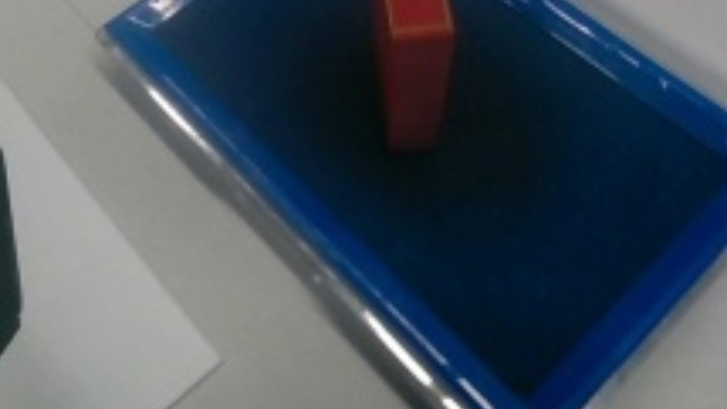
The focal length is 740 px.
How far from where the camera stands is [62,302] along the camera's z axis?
162mm

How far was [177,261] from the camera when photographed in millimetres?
166

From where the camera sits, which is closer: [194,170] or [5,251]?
[5,251]

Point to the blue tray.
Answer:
[272, 157]

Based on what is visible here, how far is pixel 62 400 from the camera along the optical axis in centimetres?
15.5

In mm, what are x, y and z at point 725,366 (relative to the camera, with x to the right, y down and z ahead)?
(71, 32, 155)

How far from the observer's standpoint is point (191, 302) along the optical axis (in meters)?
0.162

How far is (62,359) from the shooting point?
158 mm

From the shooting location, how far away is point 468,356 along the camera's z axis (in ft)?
0.463

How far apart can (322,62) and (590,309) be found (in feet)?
0.252

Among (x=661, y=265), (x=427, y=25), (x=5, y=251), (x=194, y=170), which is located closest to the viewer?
(x=5, y=251)

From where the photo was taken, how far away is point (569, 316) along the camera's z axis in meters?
0.144

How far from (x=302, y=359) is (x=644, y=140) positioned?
85mm

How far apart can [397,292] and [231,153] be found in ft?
0.153

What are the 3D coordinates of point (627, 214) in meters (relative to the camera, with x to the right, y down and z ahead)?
(0.052, 0.002, 0.151)

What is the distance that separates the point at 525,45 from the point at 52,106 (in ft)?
0.388

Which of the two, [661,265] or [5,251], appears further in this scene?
[661,265]

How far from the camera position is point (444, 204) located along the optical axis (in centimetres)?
15.3
